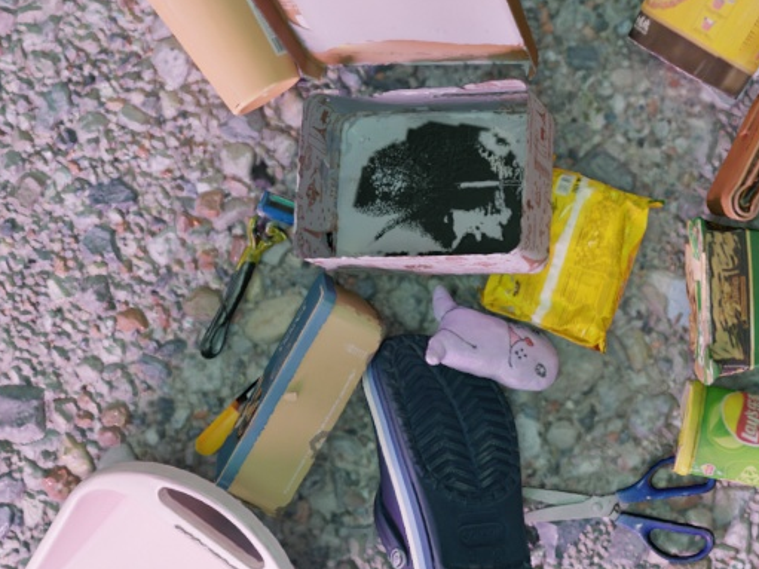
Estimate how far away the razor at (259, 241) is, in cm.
105.4
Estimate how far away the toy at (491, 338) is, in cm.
101.8
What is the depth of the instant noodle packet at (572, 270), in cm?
102.7
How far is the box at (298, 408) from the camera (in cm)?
101.4
